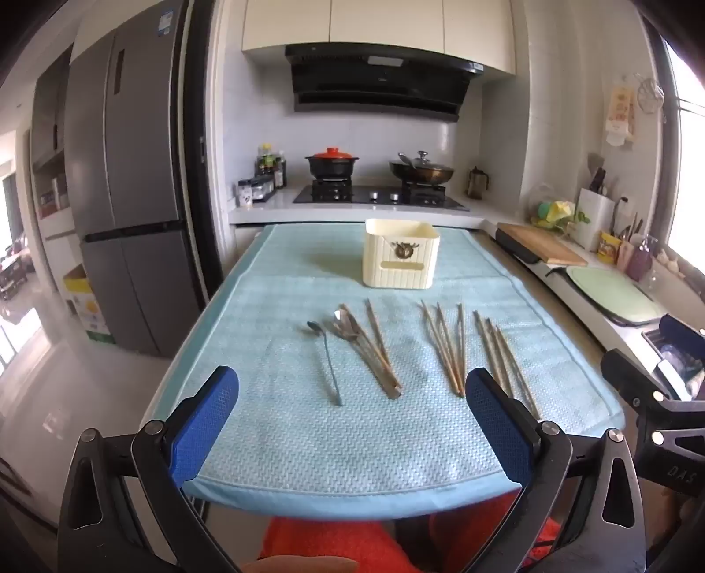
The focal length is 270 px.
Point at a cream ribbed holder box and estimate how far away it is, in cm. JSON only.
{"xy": [400, 253], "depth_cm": 56.9}
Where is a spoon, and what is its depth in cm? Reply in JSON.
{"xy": [314, 327], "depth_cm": 48.2}
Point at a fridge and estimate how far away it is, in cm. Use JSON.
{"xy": [145, 233], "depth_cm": 92.1}
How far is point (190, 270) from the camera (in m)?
1.015
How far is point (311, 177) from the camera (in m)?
1.442
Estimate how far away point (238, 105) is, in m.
0.893
